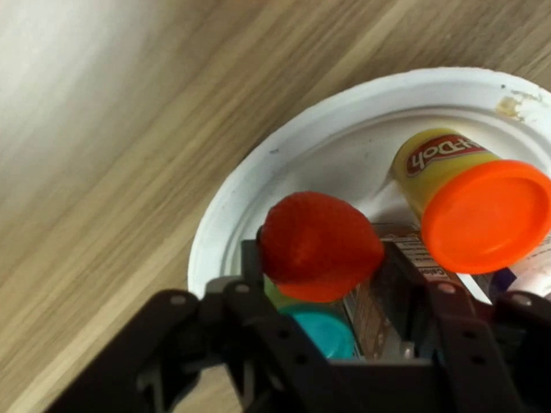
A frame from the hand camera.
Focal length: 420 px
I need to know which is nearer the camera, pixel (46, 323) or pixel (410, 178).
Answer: Between pixel (46, 323) and pixel (410, 178), the one closer to the camera is pixel (410, 178).
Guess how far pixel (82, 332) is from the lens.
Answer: The distance from the camera to pixel (82, 332) comes out to 24.8 cm.
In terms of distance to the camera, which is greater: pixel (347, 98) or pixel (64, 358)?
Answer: Of pixel (347, 98) and pixel (64, 358), the more remote from the camera is pixel (64, 358).
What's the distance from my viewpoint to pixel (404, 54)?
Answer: In camera coordinates, pixel (404, 54) has a depth of 19.1 cm.
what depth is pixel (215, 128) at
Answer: Judging by eye, pixel (215, 128) is 19.5 cm from the camera.
